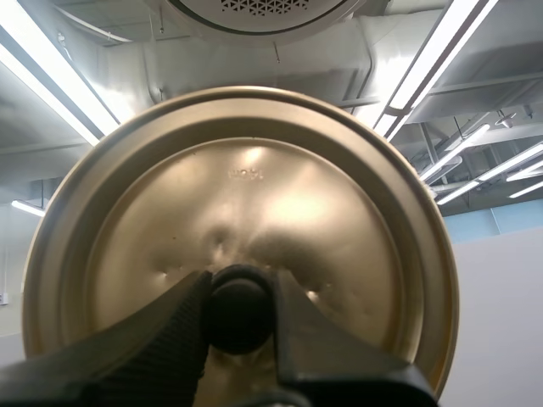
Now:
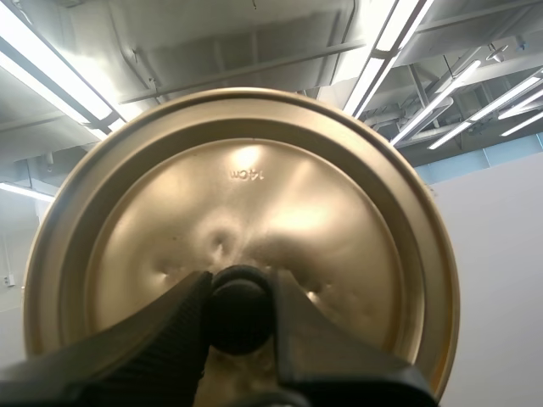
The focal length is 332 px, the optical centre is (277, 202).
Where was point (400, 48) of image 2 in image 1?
[413, 107]
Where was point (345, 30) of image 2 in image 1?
[361, 87]
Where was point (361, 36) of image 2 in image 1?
[375, 93]
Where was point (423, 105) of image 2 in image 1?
[433, 161]
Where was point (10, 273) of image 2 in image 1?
[5, 291]
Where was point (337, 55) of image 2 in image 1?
[351, 109]
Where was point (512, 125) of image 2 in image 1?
[521, 187]
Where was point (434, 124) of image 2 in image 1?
[443, 180]
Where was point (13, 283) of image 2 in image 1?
[7, 302]
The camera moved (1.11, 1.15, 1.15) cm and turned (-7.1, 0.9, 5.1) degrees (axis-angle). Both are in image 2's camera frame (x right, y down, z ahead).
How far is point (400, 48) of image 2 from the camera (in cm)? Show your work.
Same point in image 1: (413, 107)
Lens distortion: small
Without the rotation = (413, 107) rotated by (7.1, -0.9, -5.1) degrees = (402, 49)
Shift in x = 402 - 400 = 2 px, too small to triangulate
Estimated depth ~ 207.0 cm
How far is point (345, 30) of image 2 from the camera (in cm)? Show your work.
Same point in image 1: (361, 87)
Lens distortion: small
Without the rotation = (361, 87) rotated by (7.1, -0.9, -5.1) degrees = (347, 32)
Shift in x = 347 - 345 = 2 px, too small to triangulate
Estimated depth ~ 199.5 cm
